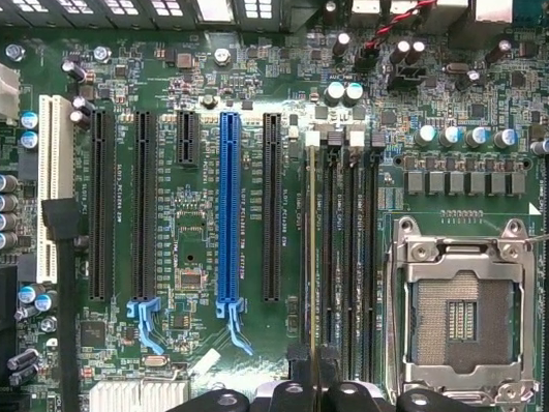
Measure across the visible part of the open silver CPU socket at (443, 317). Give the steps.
Actual size ≈ 7.5 cm
Edges: (388, 316), (534, 319)
Size in the image = √((534 − 388)² + (319 − 316)²) = 146 px
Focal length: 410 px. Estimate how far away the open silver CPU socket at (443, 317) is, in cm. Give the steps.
Distance = focal length × actual size / size in the image = 410 × 7.5 / 146 = 21.1 cm
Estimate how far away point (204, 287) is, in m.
0.200
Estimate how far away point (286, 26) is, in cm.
19.8
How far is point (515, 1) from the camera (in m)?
0.197
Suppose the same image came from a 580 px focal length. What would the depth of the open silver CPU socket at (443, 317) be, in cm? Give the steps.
Distance = focal length × actual size / size in the image = 580 × 7.5 / 146 = 29.8 cm
